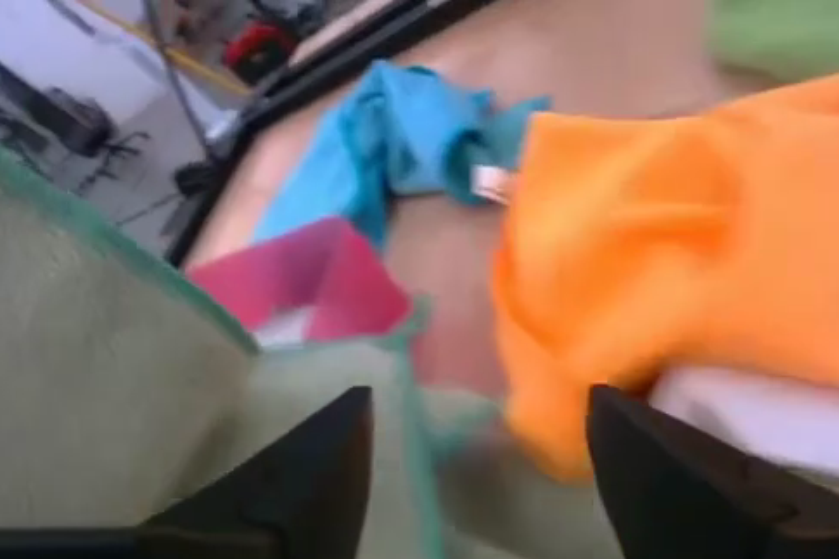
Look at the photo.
Suppose the orange towel located at x=739, y=225 gets nudged to the right in the picture; would it end up more centred?

no

Suppose a sheet of paper hides the photo's left half. Would most of the orange towel located at x=739, y=225 be hidden?

no

